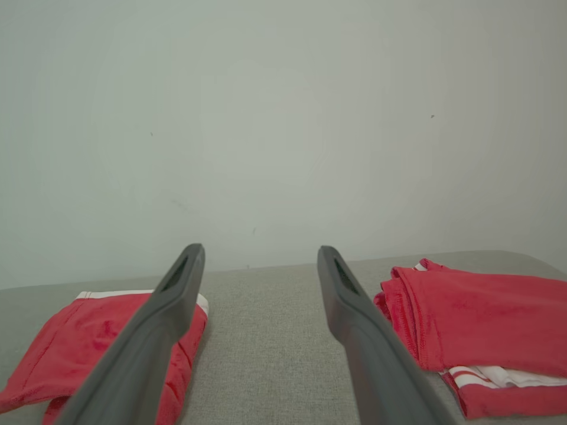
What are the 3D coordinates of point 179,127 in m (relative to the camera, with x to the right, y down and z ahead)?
(-0.209, -0.171, 0.578)

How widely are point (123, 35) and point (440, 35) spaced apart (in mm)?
568

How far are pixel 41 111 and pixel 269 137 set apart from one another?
483mm

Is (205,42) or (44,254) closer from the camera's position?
(205,42)

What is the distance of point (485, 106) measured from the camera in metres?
0.564

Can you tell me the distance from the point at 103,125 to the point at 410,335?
2.121 feet

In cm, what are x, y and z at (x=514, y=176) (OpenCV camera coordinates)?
(46.3, -7.1, 60.6)

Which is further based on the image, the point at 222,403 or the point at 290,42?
the point at 290,42

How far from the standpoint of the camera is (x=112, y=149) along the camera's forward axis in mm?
599

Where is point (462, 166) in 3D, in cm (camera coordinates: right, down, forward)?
(35.7, -9.0, 60.1)

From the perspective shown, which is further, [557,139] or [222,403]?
[557,139]

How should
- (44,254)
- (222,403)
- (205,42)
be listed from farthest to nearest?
(44,254) → (205,42) → (222,403)

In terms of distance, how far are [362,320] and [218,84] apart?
0.561 meters

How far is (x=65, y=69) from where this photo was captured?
1.759ft

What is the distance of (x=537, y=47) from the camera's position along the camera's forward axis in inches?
20.78

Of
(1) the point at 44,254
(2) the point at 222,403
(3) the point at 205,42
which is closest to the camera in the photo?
(2) the point at 222,403

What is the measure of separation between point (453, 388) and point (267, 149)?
480mm

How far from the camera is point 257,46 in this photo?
1.721 feet

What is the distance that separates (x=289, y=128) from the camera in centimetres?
58.0

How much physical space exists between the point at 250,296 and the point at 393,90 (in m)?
0.450

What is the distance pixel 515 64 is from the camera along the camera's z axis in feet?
1.769

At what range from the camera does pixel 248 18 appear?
19.91 inches

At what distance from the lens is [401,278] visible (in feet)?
1.053
